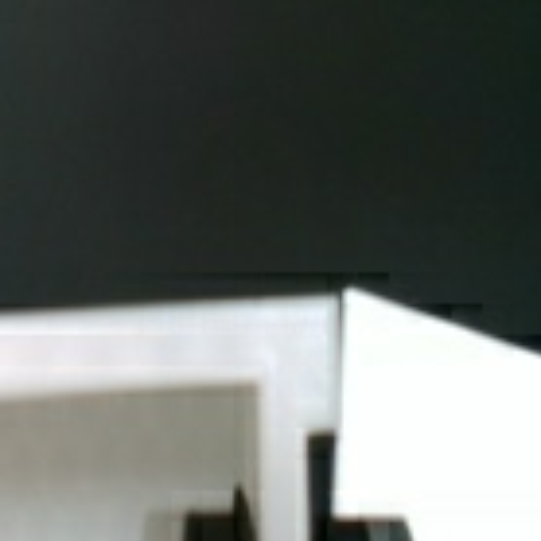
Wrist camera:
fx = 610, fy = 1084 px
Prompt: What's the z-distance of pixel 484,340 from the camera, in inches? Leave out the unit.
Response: 10.1

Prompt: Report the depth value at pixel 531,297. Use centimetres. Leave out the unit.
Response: 27.3

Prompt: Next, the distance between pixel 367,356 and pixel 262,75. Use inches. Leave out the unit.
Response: 2.7

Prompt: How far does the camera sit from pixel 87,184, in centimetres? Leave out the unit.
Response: 17.2

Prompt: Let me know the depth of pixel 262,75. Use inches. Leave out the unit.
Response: 8.0

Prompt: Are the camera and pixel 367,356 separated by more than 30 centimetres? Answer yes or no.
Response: No

